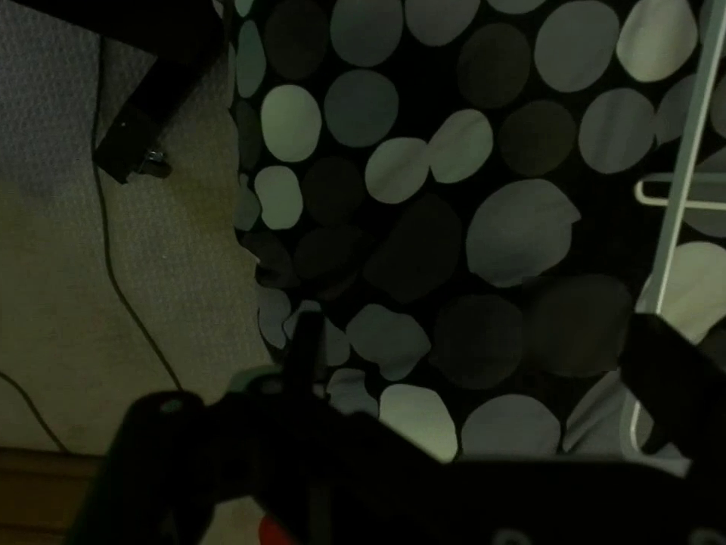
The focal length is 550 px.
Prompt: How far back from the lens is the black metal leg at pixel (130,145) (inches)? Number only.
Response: 42.1

